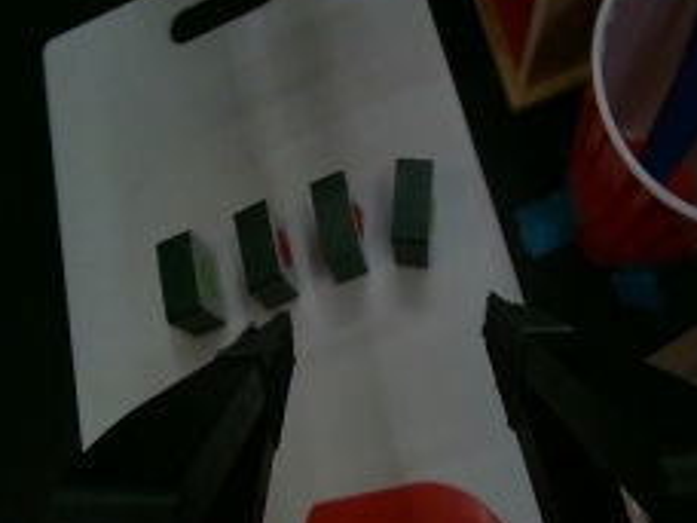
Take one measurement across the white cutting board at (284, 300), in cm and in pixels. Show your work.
Real span ~ 27.5 cm
Opposite edges: (79, 367), (501, 230)
Span in pixels = sqrt((501 - 79)**2 + (367 - 230)**2) = 444 px
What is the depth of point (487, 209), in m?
0.294
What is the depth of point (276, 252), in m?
0.264
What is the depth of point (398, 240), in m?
0.259
